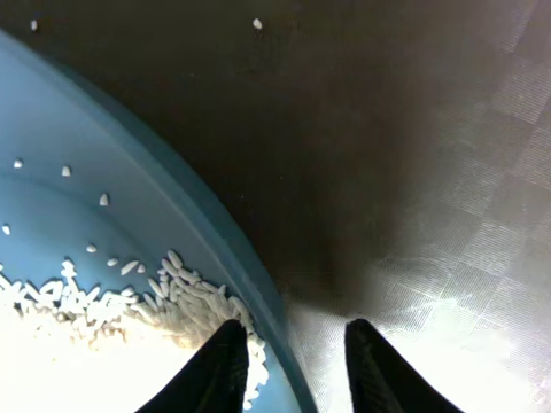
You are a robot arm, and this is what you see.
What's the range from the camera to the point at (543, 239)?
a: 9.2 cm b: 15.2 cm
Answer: a
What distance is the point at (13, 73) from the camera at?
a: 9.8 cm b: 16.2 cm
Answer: a
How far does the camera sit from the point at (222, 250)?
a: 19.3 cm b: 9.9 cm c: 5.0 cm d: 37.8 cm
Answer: b
